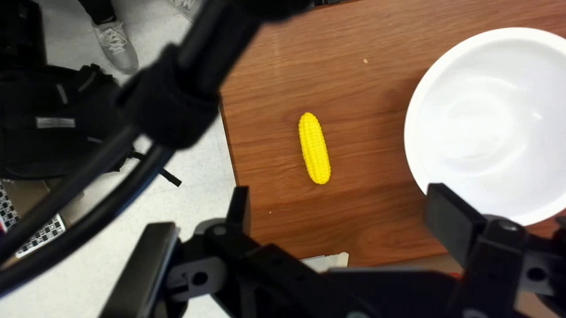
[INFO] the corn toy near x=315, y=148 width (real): 3.1 cm
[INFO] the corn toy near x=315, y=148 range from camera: 40.5 cm
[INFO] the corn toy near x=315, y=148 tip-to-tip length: 9.3 cm
